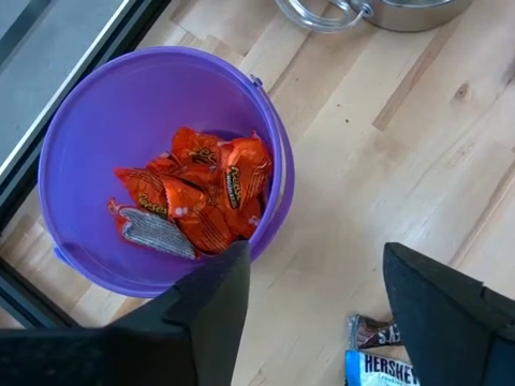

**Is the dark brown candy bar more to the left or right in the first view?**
right

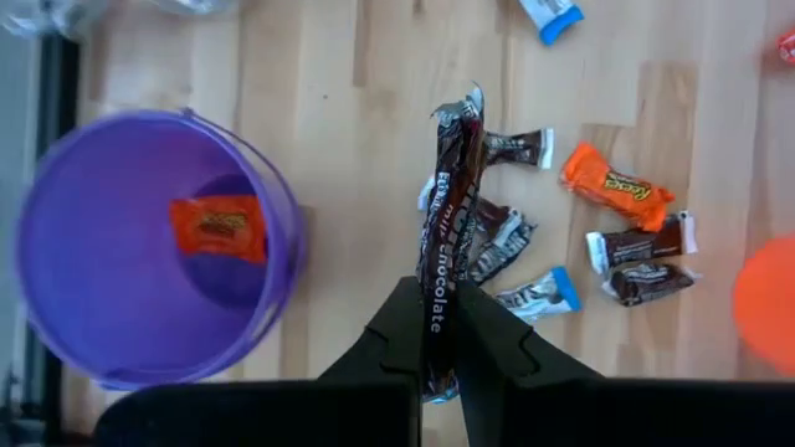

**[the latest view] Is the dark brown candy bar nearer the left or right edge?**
right

